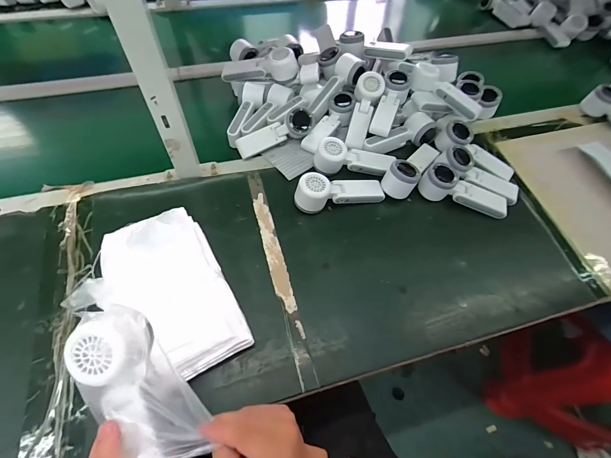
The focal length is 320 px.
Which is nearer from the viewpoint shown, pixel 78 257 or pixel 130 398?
pixel 130 398

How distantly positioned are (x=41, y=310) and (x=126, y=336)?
29.8 centimetres

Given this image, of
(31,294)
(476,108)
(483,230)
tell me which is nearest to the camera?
(31,294)

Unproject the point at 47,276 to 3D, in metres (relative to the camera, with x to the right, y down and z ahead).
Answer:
(-0.401, 0.073, 0.499)

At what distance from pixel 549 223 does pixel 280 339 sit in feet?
1.774

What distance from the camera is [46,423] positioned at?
1.317ft

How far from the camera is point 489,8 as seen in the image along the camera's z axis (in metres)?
1.033

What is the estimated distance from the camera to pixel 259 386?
443 mm

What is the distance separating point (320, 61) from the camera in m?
0.741

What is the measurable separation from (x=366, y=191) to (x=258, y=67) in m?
0.372

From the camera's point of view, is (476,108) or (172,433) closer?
(172,433)

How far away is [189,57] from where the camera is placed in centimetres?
105.8

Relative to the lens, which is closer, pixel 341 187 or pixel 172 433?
pixel 172 433

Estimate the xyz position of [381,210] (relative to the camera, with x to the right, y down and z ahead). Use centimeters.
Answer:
(14.4, -3.5, 61.3)

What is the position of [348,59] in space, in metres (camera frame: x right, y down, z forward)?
(0.091, -0.360, 0.683)

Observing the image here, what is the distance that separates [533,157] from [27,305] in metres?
1.092

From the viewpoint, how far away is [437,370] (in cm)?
118.7

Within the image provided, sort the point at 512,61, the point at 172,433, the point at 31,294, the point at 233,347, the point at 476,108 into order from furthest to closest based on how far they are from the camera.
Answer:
the point at 512,61, the point at 476,108, the point at 31,294, the point at 233,347, the point at 172,433

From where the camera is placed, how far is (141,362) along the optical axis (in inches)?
11.69

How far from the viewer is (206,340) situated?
0.429 m

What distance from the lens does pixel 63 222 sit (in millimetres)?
548

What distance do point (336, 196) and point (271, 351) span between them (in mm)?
280

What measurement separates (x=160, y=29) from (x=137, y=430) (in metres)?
1.091
